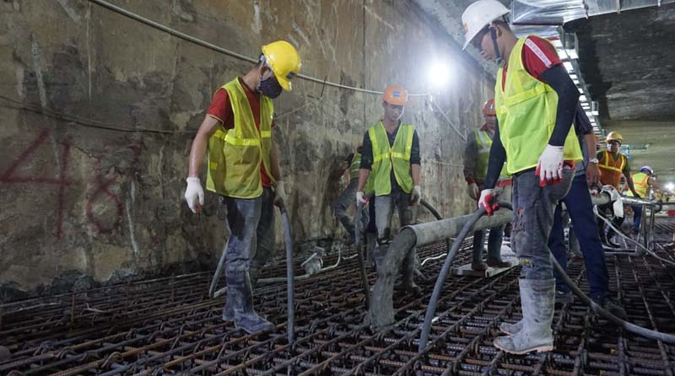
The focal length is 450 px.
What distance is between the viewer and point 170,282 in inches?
152

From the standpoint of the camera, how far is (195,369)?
1876 mm

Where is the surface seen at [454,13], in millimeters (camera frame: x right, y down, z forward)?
(2349, -3502, 9055)

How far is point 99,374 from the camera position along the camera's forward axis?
1.87 metres

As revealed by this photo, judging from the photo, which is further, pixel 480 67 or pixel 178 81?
pixel 480 67

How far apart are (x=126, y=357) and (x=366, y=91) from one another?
540 cm

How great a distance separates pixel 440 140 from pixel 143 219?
7250mm

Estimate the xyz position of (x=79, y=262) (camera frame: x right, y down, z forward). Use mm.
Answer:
(-1926, 558, 3365)

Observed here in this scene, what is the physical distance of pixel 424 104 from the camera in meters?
8.90

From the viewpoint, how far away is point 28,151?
311 centimetres

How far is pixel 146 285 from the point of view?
3.74 metres

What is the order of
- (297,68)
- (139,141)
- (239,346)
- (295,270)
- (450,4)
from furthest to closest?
(450,4) → (295,270) → (139,141) → (297,68) → (239,346)

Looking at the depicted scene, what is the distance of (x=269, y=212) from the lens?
9.90 feet

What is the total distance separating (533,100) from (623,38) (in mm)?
9341

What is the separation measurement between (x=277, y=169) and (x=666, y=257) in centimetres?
511

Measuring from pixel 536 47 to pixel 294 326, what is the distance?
191 cm

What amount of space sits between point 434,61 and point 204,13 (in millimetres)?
6150

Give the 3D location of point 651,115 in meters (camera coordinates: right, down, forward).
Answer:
(11.50, -2.64, 16.48)

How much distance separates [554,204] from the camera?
2209mm

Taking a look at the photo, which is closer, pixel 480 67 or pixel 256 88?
pixel 256 88

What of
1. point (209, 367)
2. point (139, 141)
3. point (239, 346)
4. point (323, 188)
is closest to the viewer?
point (209, 367)

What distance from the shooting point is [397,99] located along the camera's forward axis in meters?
4.00

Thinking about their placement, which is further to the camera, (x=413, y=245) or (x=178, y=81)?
(x=178, y=81)
